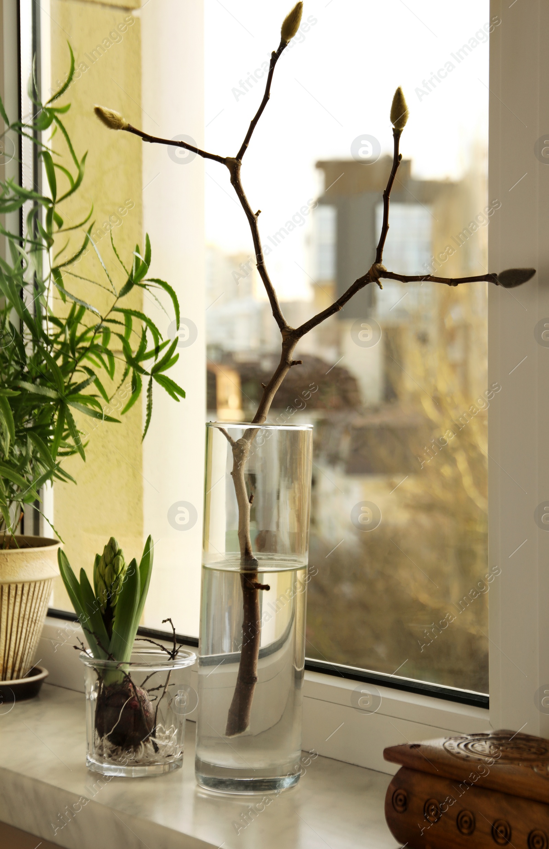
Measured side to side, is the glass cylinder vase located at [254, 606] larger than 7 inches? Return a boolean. False
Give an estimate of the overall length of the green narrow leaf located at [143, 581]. Around 3.7 inches
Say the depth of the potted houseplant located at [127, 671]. Around 38.1 inches
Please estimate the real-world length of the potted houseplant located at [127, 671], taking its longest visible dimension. Around 7.7 inches
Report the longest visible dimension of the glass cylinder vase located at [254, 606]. Around 11.0 inches
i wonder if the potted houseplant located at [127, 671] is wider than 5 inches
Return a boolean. False
